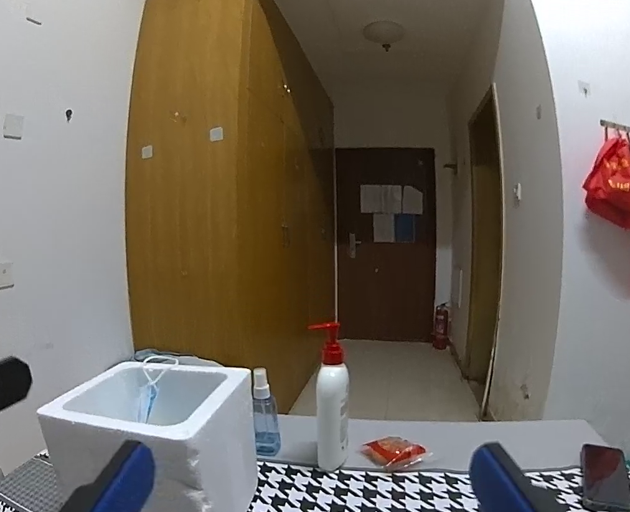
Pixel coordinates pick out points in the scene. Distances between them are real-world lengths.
Let me check the distance from the spot at pixel [425, 258] to the spot at pixel [546, 428]. Answer: Somewhere around 11.4 ft.
Is the spot at pixel [546, 428] farther from the camera than the spot at pixel [425, 258], or is it the other way around? Answer: The spot at pixel [425, 258] is the farther one.
What's the camera's distance to the spot at pixel [402, 231]? Answer: Its depth is about 12.9 ft.
How far off is the spot at pixel [617, 485] from whoever took this picture? Answer: 1.0 ft, roughly.
Would the spot at pixel [213, 450] be more than 2 ft from the camera in this shot? Answer: No
